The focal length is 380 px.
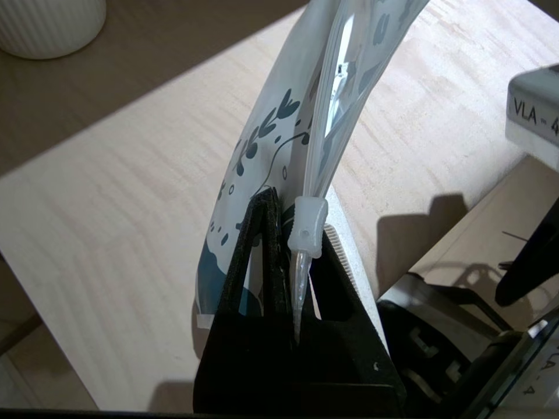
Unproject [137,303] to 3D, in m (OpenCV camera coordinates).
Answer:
(-0.081, 0.054, 0.208)

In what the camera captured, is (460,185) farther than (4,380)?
No

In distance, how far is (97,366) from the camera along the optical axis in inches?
7.57

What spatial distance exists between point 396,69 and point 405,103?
0.107 feet

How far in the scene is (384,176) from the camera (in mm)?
265

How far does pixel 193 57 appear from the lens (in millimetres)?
280

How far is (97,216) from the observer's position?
0.222 meters

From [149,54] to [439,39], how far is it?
0.774 ft

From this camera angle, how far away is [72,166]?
231mm

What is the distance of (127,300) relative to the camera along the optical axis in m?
0.208

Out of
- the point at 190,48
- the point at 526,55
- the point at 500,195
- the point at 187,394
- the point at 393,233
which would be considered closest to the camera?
the point at 187,394

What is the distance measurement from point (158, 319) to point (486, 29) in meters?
0.352

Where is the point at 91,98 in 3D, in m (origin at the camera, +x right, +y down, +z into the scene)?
(-0.131, -0.077, 0.252)

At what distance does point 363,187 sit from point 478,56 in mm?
169

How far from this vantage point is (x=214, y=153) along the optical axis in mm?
252

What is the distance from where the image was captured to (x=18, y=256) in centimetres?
20.6

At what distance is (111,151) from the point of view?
0.240 m

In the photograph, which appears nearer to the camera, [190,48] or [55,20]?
[55,20]

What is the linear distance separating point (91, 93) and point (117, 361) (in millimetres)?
179

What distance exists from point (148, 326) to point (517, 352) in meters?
0.345

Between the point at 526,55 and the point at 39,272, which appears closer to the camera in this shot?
the point at 39,272

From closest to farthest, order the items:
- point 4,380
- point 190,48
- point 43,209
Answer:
1. point 43,209
2. point 190,48
3. point 4,380

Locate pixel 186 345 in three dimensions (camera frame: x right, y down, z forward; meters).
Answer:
(-0.052, 0.076, 0.205)
